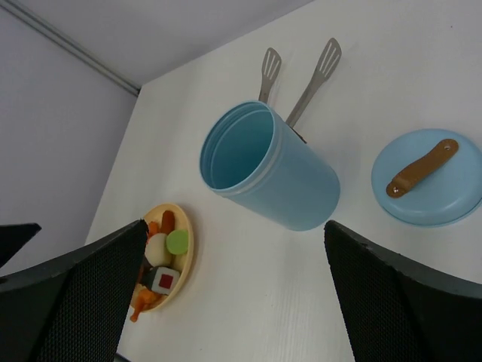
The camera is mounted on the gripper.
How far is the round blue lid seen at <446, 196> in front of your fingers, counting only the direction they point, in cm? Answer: 9.4 cm
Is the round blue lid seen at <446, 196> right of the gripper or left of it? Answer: right
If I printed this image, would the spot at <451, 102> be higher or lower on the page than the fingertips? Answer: higher
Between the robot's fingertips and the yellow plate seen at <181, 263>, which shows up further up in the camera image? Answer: the robot's fingertips
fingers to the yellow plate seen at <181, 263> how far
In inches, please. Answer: 15.4 in
